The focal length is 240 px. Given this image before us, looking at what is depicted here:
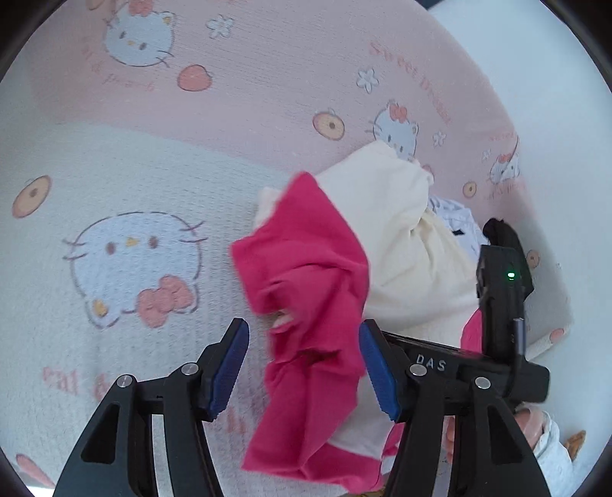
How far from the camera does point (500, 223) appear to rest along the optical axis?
44.4 centimetres

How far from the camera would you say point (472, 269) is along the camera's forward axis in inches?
13.17

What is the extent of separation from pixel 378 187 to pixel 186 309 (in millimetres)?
282

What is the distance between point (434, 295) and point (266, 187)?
0.254m

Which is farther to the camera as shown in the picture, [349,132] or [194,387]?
[349,132]

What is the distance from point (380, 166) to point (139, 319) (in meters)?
0.367

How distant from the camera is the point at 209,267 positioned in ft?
0.598

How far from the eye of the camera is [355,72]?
338 millimetres

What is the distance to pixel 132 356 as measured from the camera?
121mm

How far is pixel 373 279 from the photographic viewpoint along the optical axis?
0.244 meters

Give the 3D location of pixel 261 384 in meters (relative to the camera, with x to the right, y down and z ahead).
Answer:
(-0.032, 0.094, 0.154)

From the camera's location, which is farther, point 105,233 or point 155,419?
point 105,233

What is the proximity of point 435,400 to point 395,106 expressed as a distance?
0.528 meters

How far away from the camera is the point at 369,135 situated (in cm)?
41.1

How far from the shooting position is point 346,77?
0.342m

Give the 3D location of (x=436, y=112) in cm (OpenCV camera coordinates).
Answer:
(32.1, -35.3, 42.1)

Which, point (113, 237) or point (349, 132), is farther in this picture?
point (349, 132)
